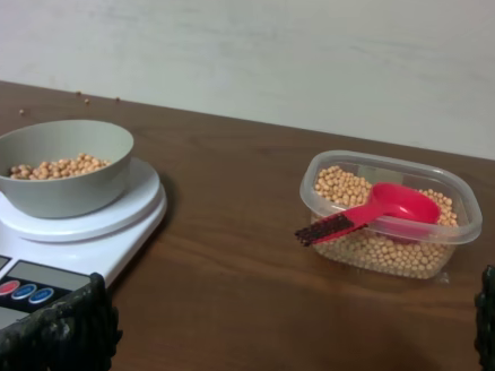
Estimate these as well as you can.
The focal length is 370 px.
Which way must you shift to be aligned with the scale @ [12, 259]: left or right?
left
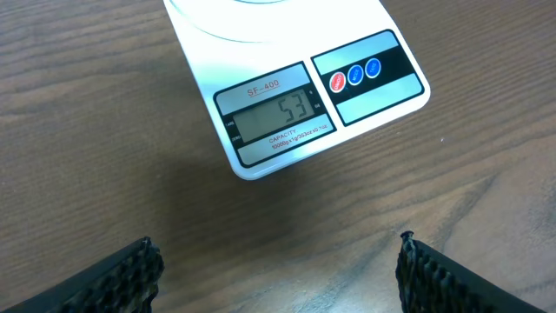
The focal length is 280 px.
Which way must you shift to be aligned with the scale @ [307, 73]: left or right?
right
